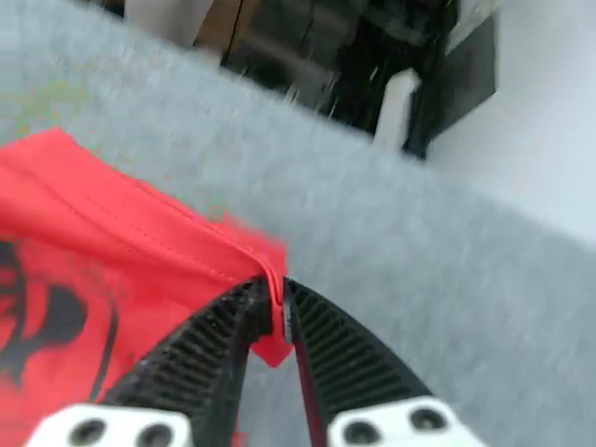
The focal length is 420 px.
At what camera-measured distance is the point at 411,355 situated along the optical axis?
0.962ft

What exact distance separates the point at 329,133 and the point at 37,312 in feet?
0.744

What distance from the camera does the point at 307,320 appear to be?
0.357ft

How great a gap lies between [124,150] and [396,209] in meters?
0.198

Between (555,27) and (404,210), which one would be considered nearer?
(404,210)

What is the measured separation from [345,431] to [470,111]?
972mm

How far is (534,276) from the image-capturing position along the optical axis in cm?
34.0

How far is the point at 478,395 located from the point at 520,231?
0.136 meters

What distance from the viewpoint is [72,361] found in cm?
20.7

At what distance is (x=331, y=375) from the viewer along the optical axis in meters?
0.089

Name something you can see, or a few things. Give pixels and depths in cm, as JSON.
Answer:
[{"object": "pale wall", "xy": [541, 102], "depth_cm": 72.1}]

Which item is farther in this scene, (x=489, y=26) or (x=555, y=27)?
(x=489, y=26)

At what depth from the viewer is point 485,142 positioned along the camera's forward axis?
2.725 ft

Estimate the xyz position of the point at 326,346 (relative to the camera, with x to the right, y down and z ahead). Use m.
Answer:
(0.008, 0.030, 0.098)

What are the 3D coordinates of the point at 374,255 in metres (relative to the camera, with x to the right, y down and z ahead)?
(0.059, 0.027, 0.305)

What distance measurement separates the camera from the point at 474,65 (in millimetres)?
969

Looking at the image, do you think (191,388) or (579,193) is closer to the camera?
(191,388)

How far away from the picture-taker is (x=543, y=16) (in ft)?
2.666
